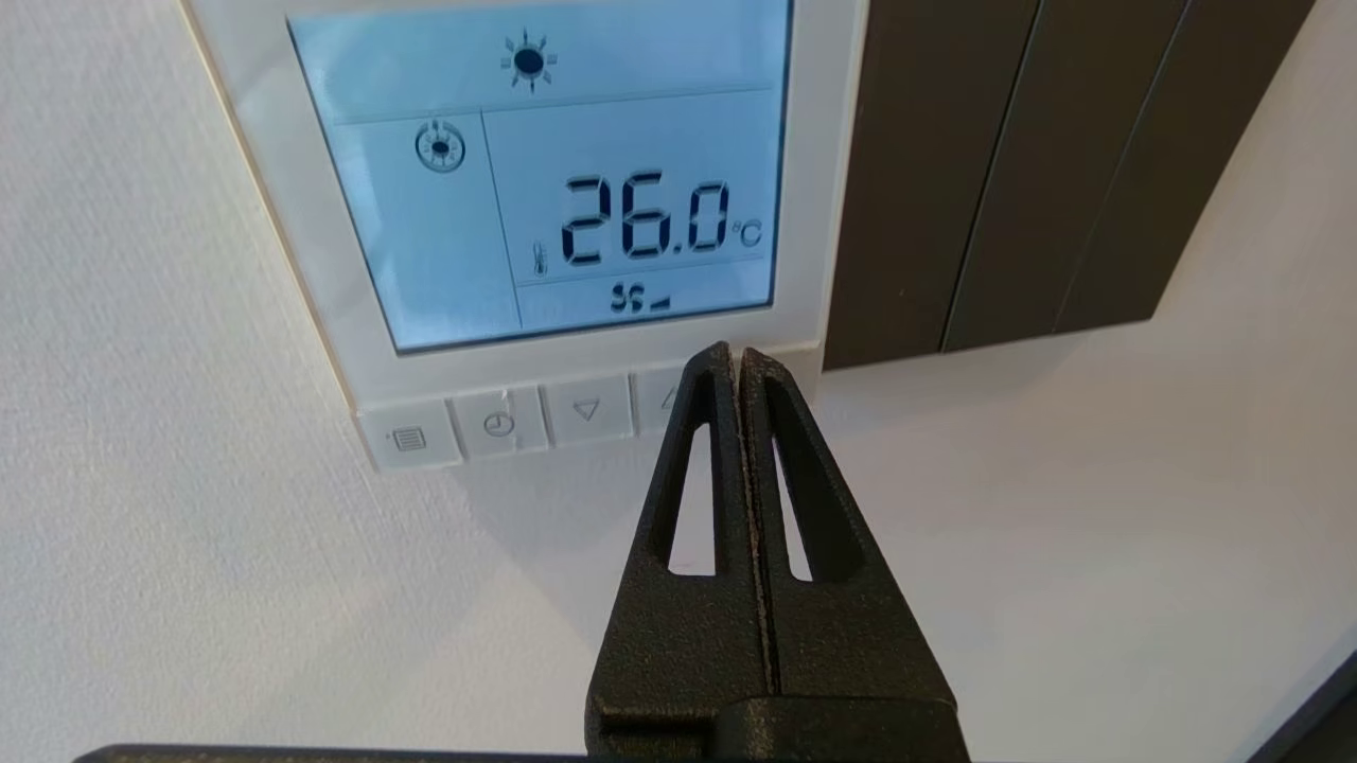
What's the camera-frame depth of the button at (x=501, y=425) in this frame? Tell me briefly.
Roughly 12.8 cm from the viewpoint.

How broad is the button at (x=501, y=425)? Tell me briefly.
roughly 1.5 cm

